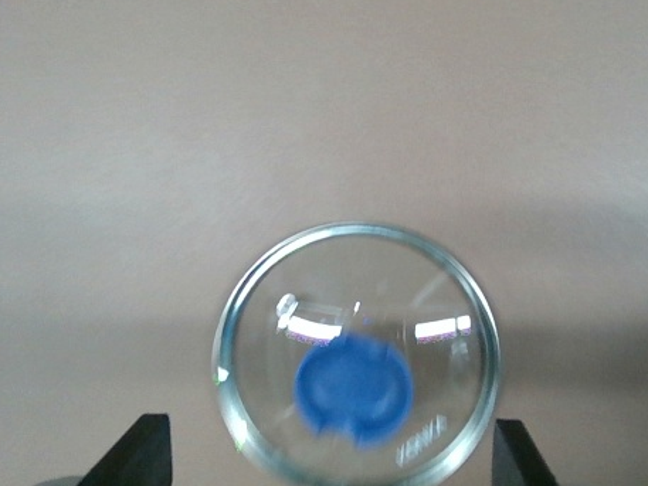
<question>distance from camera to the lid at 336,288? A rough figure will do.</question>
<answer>~340 millimeters.</answer>
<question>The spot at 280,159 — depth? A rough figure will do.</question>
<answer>~340 millimeters.</answer>
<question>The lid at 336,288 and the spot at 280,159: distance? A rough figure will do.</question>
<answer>~86 millimeters.</answer>
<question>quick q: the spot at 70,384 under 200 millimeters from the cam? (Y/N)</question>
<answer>N.</answer>
